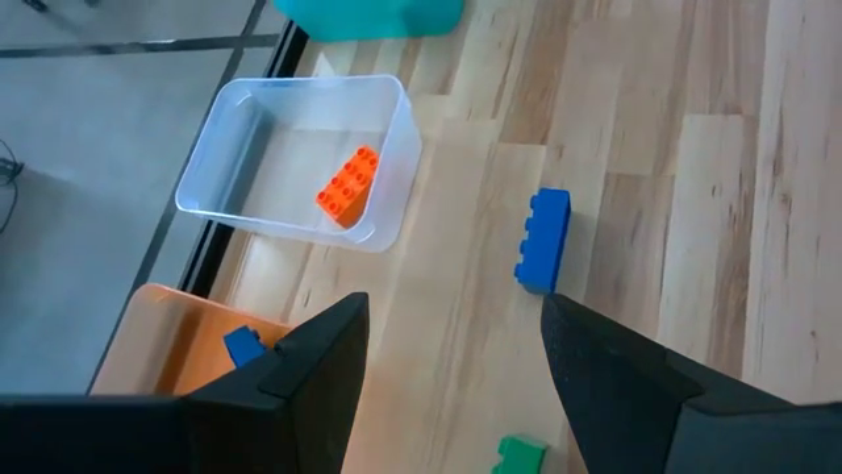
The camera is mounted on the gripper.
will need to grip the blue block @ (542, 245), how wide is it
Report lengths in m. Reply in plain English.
Looks like 0.023 metres.
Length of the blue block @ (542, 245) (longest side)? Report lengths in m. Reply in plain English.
Roughly 0.068 metres at its longest.
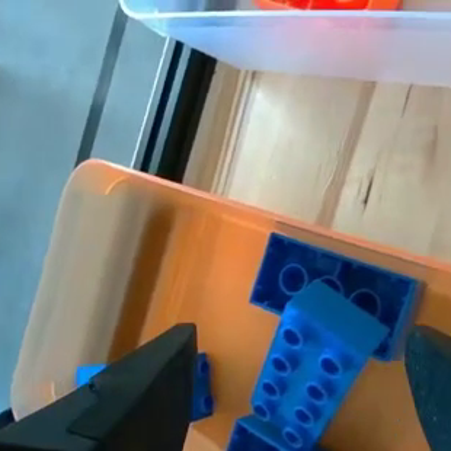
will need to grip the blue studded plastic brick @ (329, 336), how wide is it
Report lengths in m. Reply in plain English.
Looks like 0.031 metres.
